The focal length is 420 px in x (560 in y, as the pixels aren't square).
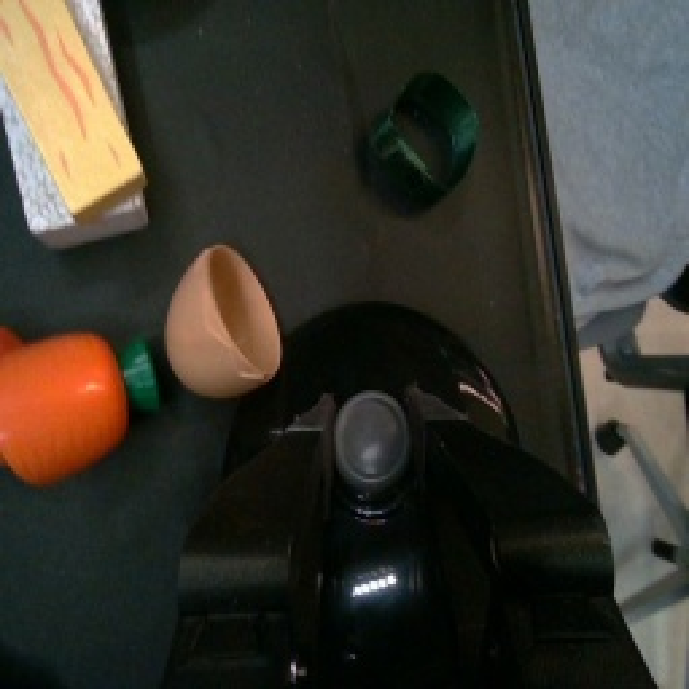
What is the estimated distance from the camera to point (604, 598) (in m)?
0.069

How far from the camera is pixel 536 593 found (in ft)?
0.228

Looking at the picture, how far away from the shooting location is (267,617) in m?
0.070

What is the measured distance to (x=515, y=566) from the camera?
69mm

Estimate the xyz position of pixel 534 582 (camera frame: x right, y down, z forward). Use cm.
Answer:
(3.1, 2.9, 6.9)

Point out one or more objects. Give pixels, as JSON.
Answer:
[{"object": "green ring", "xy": [423, 135]}, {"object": "pot lid", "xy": [370, 431]}, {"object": "tan egg cup", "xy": [222, 316]}, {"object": "yellow box", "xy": [71, 109]}]

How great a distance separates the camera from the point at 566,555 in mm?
69

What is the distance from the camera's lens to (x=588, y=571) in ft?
0.227

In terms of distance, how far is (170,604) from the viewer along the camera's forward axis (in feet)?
0.517

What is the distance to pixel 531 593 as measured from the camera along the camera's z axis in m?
0.069
